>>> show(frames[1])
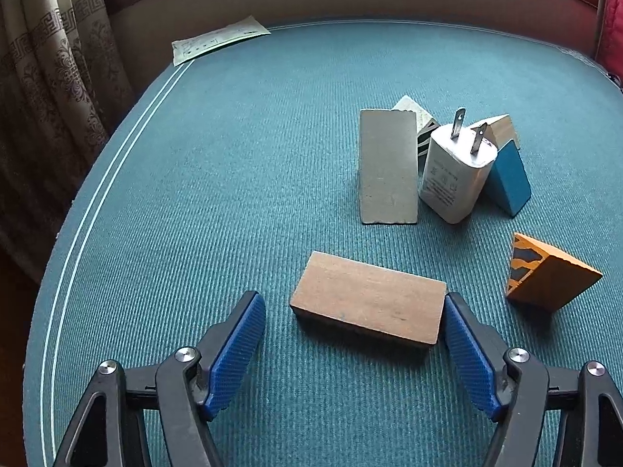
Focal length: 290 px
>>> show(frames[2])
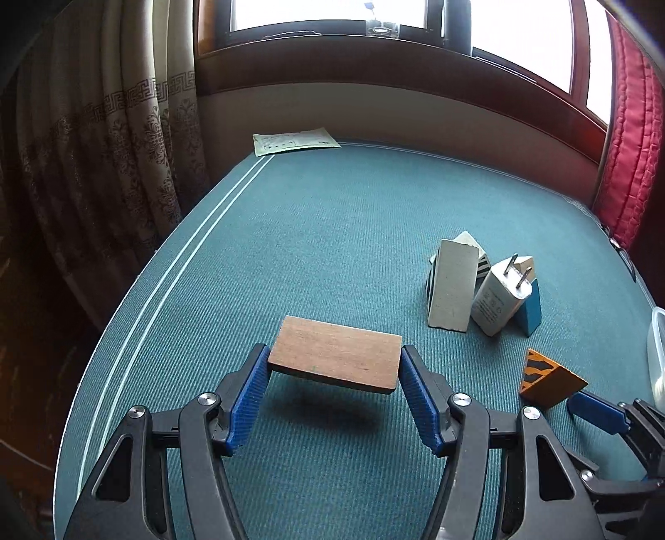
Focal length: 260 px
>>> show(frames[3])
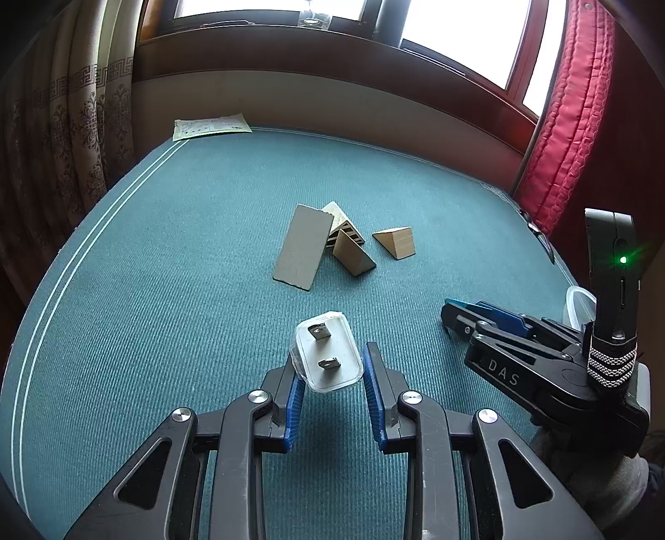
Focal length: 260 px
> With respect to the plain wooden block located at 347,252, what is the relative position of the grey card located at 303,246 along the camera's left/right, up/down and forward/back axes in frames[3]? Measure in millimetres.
left by 33, up by 2, back by 18
